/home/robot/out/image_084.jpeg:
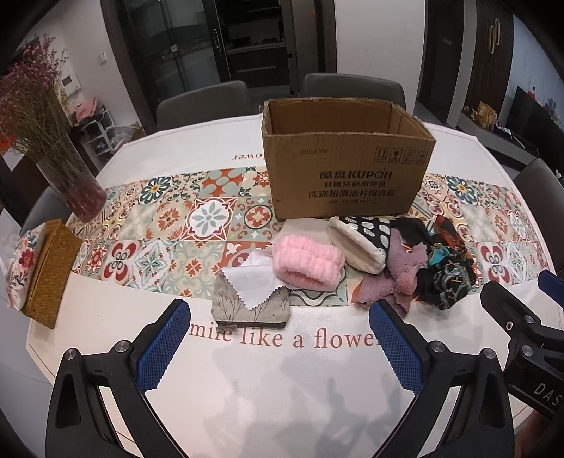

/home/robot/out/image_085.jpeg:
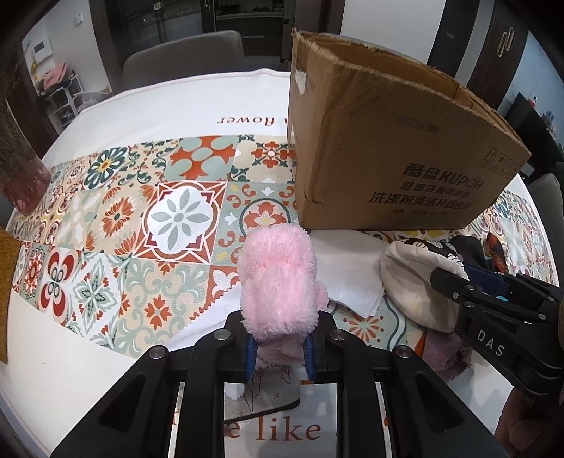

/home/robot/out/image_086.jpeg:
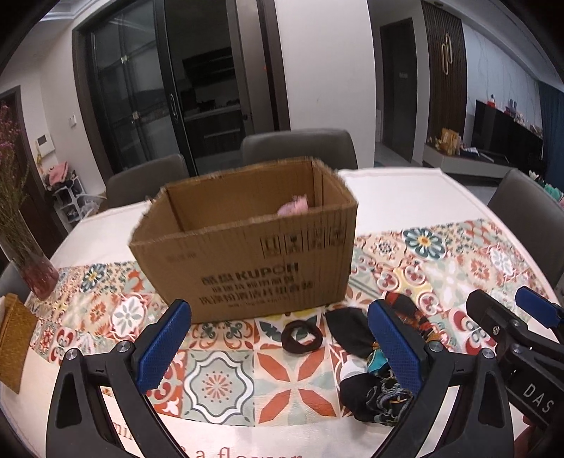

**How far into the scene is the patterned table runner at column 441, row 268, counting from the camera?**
29.6 cm or so.

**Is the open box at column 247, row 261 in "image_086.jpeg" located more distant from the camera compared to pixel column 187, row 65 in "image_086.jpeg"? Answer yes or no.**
no

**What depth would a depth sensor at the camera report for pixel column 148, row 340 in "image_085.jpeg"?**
The depth is 15.4 cm.

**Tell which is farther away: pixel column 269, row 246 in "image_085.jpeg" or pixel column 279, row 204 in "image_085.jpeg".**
I'd go with pixel column 279, row 204 in "image_085.jpeg".

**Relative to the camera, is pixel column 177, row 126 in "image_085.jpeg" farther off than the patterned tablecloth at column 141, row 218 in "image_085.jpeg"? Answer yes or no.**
yes

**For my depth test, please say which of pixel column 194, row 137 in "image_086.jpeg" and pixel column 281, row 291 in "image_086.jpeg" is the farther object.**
That's pixel column 194, row 137 in "image_086.jpeg".

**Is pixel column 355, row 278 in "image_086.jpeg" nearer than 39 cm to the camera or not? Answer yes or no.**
yes

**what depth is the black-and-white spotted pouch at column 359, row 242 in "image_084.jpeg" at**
24.8 cm or so.

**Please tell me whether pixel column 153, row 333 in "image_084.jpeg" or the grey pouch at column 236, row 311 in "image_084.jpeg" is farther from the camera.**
I'd go with the grey pouch at column 236, row 311 in "image_084.jpeg".

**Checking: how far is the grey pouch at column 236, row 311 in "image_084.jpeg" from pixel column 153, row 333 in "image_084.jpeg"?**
Just about 20.0 cm.

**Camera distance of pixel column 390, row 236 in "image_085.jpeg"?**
21.1 cm from the camera.

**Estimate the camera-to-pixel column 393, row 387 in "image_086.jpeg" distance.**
That's 13.6 cm.

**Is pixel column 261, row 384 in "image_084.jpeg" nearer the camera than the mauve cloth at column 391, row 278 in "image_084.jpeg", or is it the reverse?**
Pixel column 261, row 384 in "image_084.jpeg" is in front.

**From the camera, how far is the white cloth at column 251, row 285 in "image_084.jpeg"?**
It's 27.1 cm away.

